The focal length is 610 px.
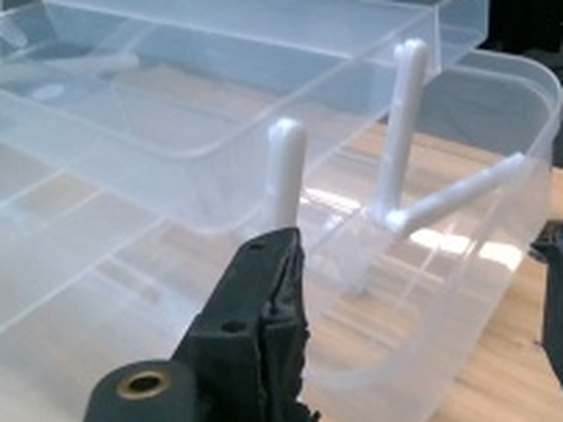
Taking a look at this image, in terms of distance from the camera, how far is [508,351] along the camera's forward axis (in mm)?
321

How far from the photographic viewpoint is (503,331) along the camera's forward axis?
1.091 ft

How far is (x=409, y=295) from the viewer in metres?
0.370

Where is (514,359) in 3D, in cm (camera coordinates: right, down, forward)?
(12.9, 8.2, 31.6)

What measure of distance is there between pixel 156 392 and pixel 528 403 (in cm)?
27.7

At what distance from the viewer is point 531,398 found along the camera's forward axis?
29.5 centimetres

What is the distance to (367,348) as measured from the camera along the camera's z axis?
34.5cm

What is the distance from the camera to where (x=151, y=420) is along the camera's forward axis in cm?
6.3

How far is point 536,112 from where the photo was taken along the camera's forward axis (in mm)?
323

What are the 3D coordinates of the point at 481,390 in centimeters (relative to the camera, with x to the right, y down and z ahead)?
(10.6, 9.5, 30.6)

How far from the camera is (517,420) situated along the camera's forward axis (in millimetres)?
287

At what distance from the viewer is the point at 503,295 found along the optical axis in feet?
1.167

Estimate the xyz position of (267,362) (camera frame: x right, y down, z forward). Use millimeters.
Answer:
(-1, 19, 76)
